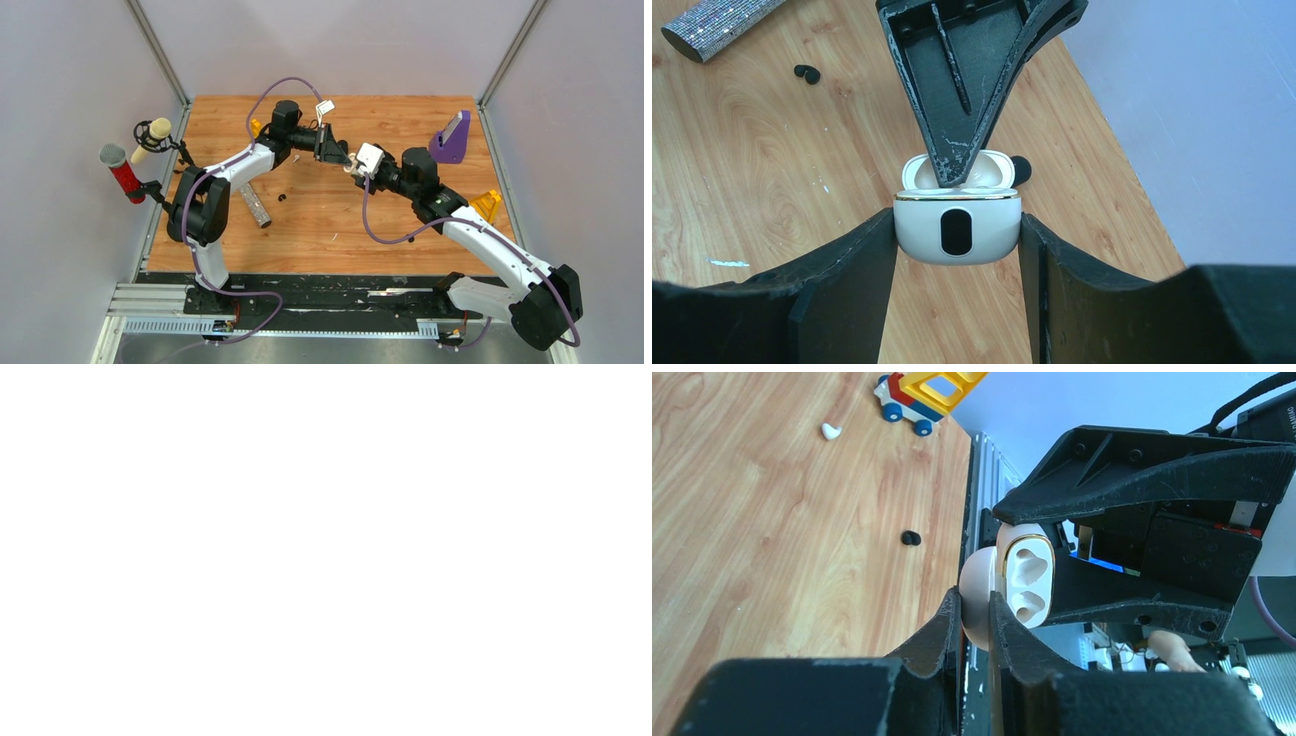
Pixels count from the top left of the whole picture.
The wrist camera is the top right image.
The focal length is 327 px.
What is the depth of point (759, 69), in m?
0.351
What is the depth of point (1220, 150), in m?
0.475
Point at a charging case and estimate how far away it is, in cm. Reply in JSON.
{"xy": [978, 238], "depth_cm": 12.7}
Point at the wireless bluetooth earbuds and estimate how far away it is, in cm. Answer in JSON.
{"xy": [807, 73], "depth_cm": 36.5}
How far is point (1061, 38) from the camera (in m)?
0.616
